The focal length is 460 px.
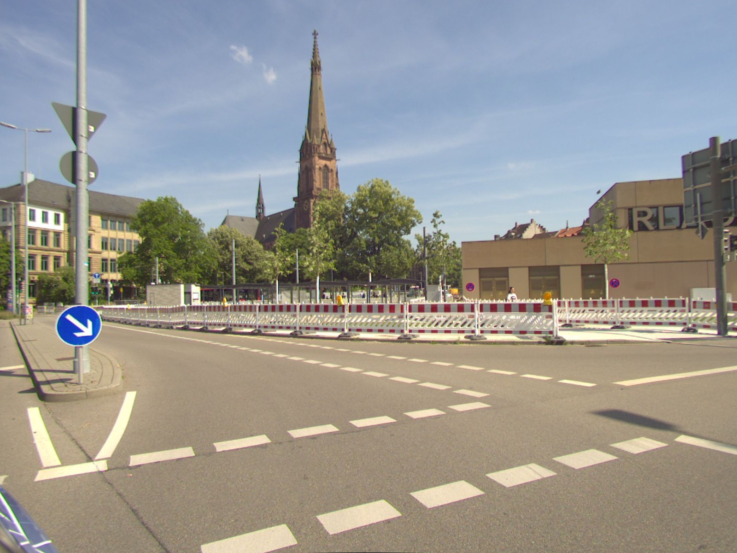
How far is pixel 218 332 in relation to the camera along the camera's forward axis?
1941 centimetres

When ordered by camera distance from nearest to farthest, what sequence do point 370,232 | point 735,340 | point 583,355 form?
point 583,355 → point 735,340 → point 370,232

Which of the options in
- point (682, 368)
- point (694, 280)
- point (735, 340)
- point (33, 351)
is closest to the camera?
point (682, 368)

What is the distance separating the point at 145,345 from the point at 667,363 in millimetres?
13293

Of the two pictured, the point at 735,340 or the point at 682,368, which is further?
the point at 735,340

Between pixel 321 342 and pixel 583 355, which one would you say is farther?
pixel 321 342

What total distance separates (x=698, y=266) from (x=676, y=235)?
2028 mm

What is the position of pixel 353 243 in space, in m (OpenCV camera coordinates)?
(-2.38, -5.26, 75.36)

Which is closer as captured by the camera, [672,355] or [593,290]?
[672,355]

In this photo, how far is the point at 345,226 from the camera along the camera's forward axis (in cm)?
7771

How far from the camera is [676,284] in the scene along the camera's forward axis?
26074 millimetres

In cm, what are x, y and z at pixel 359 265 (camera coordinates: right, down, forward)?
(-147, -185, 7599)

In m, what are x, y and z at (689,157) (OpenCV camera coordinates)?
(11.07, -3.99, 15.80)

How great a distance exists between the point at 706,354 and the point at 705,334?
626cm

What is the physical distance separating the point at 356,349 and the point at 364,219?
224 feet

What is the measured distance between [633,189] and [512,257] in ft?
25.6

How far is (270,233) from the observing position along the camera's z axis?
27.9 meters

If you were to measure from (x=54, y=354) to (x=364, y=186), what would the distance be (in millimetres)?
68370

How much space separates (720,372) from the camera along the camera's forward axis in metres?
7.37

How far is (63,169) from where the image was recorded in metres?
7.92

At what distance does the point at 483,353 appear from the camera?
10.5 meters

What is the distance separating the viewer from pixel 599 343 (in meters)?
12.7

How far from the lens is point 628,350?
10.6m
